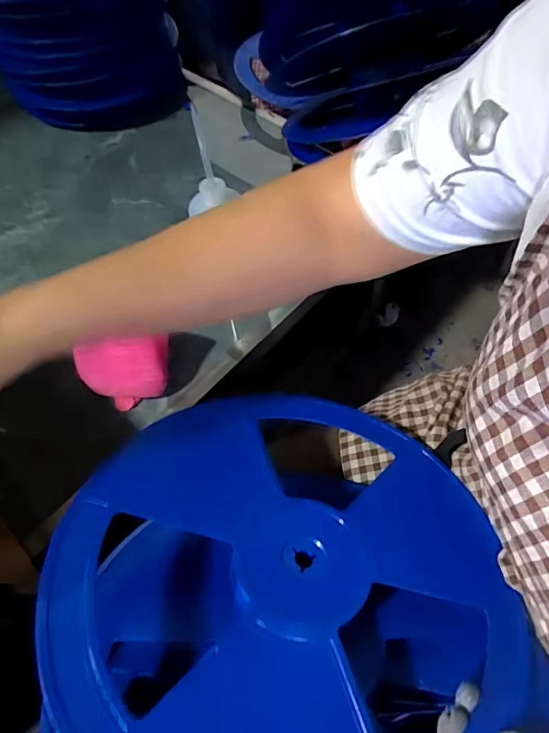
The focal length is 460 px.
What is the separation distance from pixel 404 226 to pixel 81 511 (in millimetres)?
277

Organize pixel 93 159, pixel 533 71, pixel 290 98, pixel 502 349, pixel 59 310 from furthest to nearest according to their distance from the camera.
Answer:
pixel 93 159, pixel 290 98, pixel 59 310, pixel 502 349, pixel 533 71

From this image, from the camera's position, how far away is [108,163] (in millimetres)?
879

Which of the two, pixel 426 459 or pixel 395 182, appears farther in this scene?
pixel 426 459

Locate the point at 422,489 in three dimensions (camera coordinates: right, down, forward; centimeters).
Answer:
(12.5, 10.4, 37.2)

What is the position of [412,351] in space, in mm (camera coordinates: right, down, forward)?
(348, -34, 1133)

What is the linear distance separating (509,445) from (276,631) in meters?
0.179

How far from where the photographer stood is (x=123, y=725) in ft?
0.743

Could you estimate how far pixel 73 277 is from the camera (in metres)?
0.277

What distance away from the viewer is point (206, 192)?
22.40 inches

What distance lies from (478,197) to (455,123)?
0.037 metres

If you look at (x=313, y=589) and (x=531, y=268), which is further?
(x=313, y=589)

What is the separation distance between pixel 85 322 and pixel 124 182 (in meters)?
0.638

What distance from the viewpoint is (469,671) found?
0.945ft

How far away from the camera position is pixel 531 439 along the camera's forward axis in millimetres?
230

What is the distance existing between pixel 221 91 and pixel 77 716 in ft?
3.405

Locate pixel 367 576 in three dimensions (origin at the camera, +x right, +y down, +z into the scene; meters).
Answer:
(0.066, 0.149, 0.311)

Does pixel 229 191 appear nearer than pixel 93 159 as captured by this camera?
Yes

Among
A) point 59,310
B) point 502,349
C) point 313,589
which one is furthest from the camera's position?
point 313,589

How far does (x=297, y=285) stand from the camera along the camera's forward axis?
1.101 feet

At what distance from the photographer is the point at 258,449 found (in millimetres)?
387

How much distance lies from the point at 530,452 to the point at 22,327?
0.910ft

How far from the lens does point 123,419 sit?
0.590 metres
